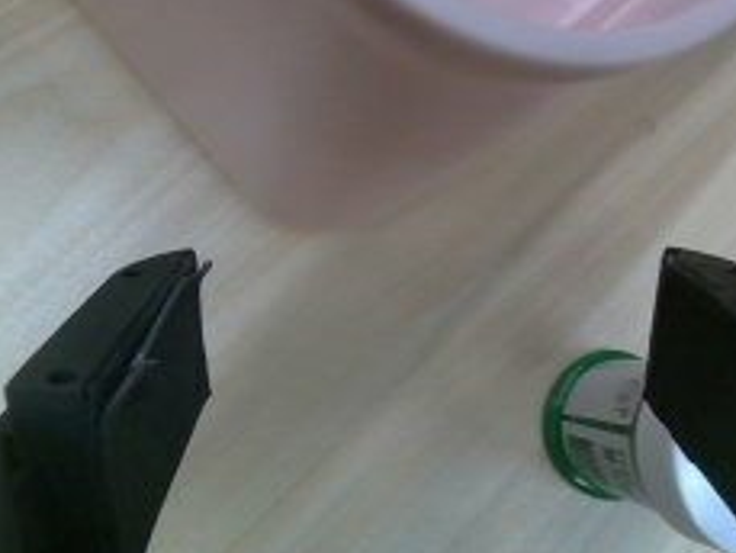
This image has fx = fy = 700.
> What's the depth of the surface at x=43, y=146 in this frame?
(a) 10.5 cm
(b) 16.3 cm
b
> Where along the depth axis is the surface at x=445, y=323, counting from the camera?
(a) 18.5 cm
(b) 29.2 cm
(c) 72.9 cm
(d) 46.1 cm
a
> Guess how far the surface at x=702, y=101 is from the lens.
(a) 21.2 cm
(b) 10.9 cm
a
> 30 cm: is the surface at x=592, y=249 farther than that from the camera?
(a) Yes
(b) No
b
